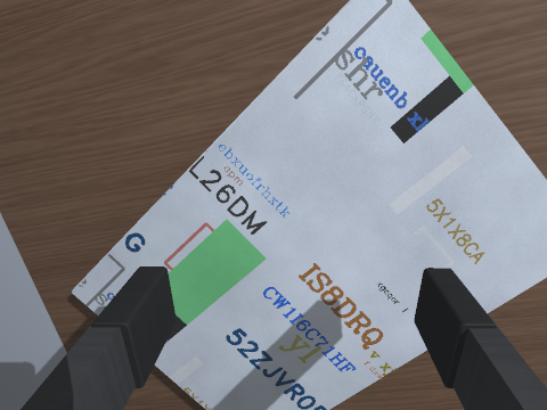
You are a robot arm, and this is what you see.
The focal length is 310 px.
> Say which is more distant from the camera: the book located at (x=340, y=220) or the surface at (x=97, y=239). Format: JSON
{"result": "surface at (x=97, y=239)"}
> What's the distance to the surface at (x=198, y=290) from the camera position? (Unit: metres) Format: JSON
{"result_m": 0.181}
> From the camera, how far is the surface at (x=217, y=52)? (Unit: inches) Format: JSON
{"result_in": 6.2}
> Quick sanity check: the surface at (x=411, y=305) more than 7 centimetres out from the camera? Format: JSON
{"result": true}
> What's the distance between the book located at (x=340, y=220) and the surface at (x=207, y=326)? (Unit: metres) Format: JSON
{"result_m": 0.101}
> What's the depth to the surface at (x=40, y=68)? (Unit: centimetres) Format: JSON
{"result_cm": 17.7}
